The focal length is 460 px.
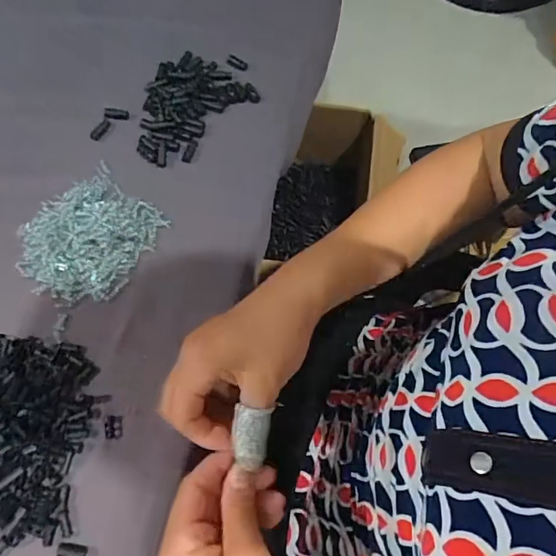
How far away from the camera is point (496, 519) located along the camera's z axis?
213 mm

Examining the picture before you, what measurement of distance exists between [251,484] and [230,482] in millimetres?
14

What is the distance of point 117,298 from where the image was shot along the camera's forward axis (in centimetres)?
39.7

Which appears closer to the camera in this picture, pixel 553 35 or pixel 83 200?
pixel 83 200

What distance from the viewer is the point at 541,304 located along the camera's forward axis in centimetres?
23.3

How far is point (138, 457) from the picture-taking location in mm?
358

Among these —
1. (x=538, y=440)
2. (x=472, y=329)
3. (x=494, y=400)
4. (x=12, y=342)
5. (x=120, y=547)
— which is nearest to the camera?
(x=538, y=440)

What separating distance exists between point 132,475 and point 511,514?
10.36 inches

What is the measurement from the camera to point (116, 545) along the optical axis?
0.334 metres

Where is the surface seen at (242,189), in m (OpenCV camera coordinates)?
(-0.038, -0.096, 0.500)

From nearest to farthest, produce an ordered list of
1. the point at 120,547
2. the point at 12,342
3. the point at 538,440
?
the point at 538,440 < the point at 120,547 < the point at 12,342

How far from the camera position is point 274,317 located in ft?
0.970

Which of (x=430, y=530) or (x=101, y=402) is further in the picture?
(x=101, y=402)

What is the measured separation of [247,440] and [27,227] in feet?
0.949

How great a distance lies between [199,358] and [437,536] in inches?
6.23

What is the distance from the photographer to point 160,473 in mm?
360

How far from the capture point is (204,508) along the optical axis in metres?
0.284

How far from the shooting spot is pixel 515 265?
0.878ft

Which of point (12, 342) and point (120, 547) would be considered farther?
point (12, 342)

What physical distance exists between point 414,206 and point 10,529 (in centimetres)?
36.1

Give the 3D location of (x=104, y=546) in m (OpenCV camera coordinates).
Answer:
(-0.124, 0.191, 0.331)

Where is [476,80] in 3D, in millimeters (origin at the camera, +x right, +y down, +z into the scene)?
(618, -615, 1450)
